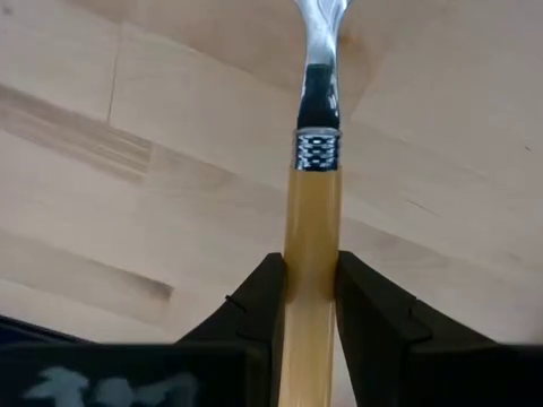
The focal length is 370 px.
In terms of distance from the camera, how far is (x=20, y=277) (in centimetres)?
23.0

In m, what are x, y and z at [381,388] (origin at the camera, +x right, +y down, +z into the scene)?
(0.021, 0.035, 0.069)

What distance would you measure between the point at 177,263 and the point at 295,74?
12.3cm

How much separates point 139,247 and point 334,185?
0.144 m

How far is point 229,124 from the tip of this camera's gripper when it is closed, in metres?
0.078

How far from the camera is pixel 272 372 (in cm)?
6.5

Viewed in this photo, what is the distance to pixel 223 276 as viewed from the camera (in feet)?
0.689

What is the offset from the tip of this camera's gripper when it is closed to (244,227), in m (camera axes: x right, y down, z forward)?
(-0.025, -0.007, 0.079)

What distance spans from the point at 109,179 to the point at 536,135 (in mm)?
194

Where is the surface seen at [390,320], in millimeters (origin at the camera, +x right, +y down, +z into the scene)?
(21, 21, 65)

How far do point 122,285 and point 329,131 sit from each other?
0.184 m

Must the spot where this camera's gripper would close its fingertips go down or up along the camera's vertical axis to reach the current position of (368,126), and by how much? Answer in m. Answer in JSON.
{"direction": "up", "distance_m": 0.052}

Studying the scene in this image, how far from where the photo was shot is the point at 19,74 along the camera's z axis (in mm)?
152

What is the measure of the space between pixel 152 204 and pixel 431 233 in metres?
0.143

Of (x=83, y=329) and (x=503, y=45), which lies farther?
(x=83, y=329)

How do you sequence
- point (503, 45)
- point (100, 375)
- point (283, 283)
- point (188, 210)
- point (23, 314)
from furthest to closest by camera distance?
point (23, 314) → point (188, 210) → point (503, 45) → point (283, 283) → point (100, 375)

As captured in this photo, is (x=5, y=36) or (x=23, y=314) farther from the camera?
(x=23, y=314)

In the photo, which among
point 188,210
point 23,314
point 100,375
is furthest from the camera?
point 23,314

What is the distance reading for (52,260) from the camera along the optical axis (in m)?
0.218

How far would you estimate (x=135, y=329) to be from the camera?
250 millimetres

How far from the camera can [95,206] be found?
0.620 ft

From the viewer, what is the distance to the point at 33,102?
158 mm

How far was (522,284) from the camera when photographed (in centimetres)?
20.4

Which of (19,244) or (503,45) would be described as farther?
(19,244)

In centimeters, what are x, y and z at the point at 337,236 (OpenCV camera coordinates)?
(1.7, 0.9, 9.7)

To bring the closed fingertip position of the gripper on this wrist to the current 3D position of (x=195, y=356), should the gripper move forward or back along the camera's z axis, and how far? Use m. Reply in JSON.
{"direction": "back", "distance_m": 0.075}

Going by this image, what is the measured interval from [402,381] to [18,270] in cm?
24.5
